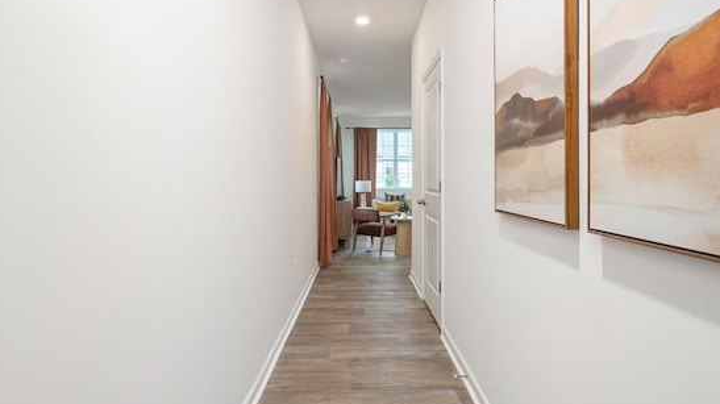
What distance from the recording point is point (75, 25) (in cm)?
80

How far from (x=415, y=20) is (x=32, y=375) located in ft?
12.9

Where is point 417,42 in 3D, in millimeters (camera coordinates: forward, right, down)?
(4059, 569, -1555)

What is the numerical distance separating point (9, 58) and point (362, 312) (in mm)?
3025

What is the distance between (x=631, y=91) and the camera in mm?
854

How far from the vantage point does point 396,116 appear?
10.1 m

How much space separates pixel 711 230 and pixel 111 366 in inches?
46.5

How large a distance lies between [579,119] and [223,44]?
1.31 meters

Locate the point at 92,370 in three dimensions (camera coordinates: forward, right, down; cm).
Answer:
(87, -54, 34)

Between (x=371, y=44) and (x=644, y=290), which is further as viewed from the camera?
(x=371, y=44)

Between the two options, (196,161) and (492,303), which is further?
(492,303)

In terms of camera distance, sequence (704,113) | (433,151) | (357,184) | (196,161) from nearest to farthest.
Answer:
(704,113), (196,161), (433,151), (357,184)

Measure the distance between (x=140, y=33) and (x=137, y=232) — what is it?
1.59 ft

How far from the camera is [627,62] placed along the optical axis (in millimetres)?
867

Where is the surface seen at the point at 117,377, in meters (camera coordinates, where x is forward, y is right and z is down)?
(0.95, -0.53, 0.39)

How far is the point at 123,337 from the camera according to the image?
97cm

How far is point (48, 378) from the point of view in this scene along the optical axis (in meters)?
0.76

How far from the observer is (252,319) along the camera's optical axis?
2036 mm

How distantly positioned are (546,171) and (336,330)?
2154 millimetres

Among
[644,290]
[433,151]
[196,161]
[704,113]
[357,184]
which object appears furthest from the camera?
[357,184]

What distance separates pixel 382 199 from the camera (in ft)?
33.6

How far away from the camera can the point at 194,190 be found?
4.52 ft

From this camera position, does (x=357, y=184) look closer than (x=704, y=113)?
No
